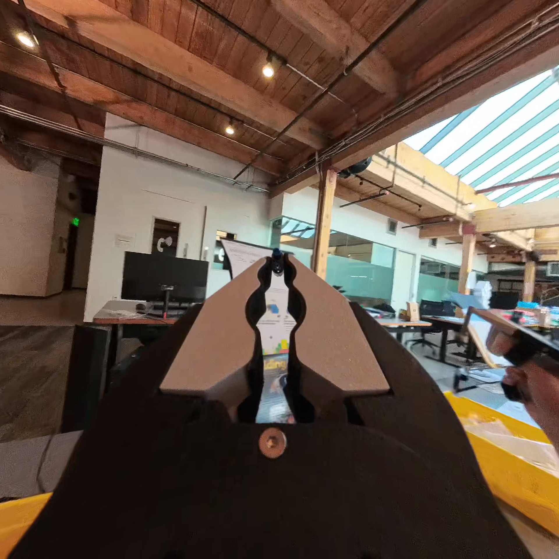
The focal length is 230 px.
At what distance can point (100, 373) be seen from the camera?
1.423m

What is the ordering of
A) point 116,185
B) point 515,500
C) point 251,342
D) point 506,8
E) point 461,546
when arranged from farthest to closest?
point 116,185 > point 506,8 > point 515,500 > point 251,342 > point 461,546

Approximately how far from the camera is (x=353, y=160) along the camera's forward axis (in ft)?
10.843

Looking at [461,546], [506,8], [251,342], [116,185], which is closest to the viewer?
[461,546]

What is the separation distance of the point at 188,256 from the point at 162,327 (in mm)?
3120

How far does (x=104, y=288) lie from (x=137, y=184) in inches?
72.83

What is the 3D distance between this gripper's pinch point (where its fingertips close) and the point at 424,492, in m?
0.125

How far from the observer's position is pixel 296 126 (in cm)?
329.2

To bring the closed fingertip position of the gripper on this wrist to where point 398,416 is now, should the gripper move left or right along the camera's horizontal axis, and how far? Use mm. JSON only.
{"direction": "right", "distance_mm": 30}

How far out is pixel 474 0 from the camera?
184.5 centimetres

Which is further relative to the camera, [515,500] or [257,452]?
[515,500]

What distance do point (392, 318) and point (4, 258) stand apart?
7.577 m

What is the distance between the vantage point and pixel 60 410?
5.497 feet

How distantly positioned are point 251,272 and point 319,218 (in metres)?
3.706

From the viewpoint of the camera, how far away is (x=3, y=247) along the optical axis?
16.157 ft

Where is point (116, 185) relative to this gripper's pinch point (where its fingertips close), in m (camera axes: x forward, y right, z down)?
(3.724, -2.687, -1.543)

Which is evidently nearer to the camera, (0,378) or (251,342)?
(251,342)

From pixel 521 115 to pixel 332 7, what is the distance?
15.220 ft

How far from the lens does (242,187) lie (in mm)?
4911

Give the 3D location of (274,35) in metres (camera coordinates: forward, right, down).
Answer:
(2.285, -0.052, -2.382)

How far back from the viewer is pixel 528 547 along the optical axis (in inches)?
14.97

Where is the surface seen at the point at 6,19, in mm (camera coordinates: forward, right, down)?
(2426, -2821, -2694)

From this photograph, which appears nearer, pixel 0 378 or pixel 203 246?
pixel 0 378

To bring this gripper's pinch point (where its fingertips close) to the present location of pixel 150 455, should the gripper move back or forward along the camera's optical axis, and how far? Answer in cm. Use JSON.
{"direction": "back", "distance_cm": 10.4}

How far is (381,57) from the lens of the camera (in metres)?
2.331

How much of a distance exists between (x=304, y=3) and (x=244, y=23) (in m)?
0.670

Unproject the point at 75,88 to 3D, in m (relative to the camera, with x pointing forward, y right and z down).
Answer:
(3.055, -2.653, -2.482)
